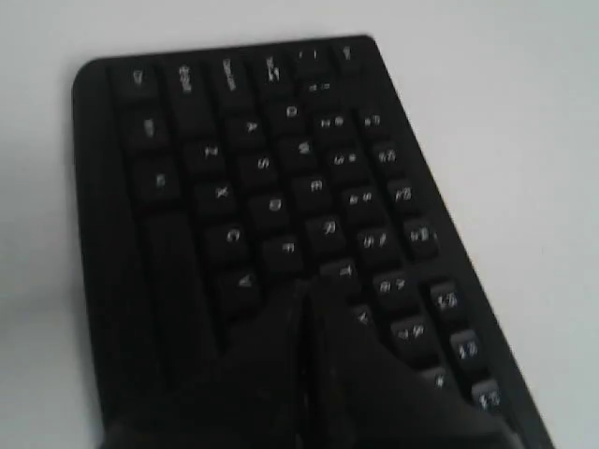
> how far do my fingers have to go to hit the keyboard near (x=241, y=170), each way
Shift 0.023 m left, 0.023 m up and 0.075 m forward.
